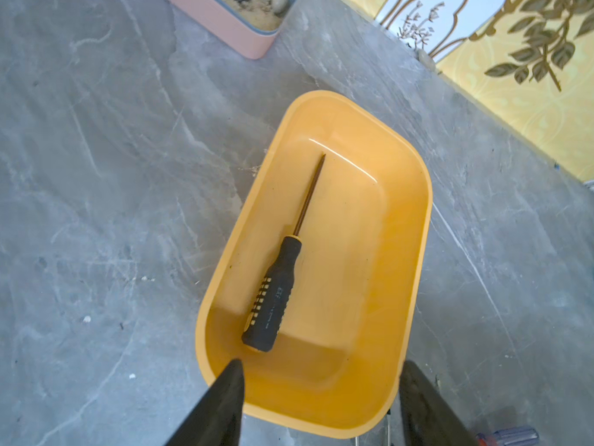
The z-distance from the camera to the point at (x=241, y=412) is 95mm.
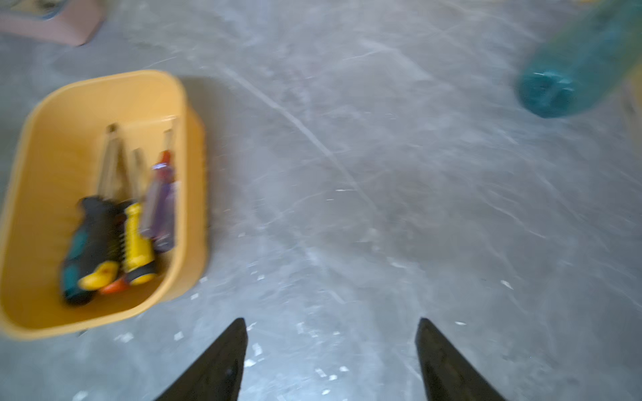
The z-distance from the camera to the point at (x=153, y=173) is 268mm.
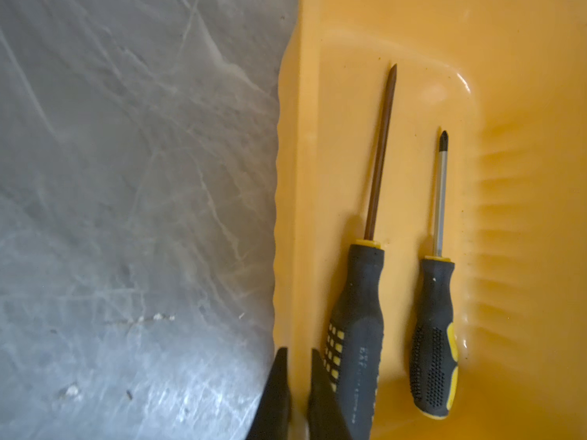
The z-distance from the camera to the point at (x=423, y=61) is 166mm.
